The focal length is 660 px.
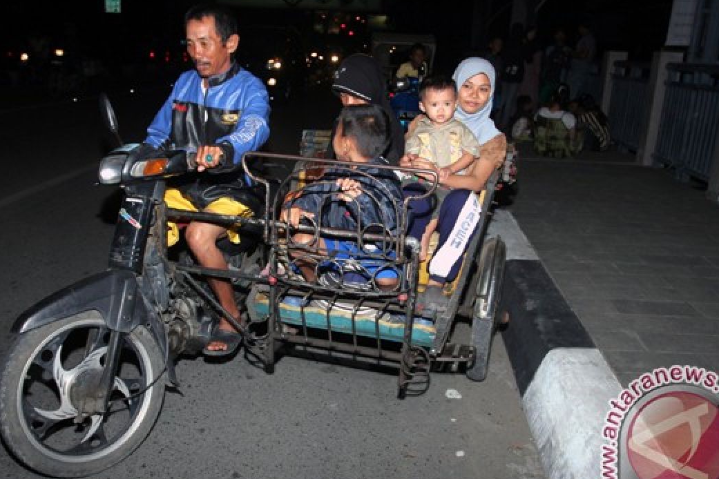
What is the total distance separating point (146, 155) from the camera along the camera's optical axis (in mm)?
2834

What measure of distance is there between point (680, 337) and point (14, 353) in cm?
363

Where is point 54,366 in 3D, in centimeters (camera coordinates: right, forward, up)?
(-126, 269, -53)

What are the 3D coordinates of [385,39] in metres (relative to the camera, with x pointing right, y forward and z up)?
(0.62, 15.95, 4.85)

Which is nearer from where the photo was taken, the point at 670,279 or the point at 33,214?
the point at 670,279

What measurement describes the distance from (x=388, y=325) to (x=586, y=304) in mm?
1932

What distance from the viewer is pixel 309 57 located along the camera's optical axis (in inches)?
1125

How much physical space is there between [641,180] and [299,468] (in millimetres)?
7475

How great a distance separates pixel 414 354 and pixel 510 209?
407 cm

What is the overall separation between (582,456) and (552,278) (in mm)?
2254

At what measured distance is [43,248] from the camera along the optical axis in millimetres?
5682

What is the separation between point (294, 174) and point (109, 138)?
879 centimetres

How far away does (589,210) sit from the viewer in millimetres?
7075

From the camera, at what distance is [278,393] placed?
365cm

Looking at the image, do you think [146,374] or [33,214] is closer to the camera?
[146,374]

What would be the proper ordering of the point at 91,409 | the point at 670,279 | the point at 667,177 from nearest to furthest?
the point at 91,409, the point at 670,279, the point at 667,177

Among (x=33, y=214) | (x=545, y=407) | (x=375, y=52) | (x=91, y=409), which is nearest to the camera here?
(x=91, y=409)

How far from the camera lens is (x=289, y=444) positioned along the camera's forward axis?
3163 millimetres

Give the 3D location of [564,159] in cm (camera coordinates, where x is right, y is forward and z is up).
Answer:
(325, 1047, 126)

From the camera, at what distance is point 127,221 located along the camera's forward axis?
2.86m

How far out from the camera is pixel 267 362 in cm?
314

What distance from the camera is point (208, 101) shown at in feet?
11.8

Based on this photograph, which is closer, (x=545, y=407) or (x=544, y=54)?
(x=545, y=407)
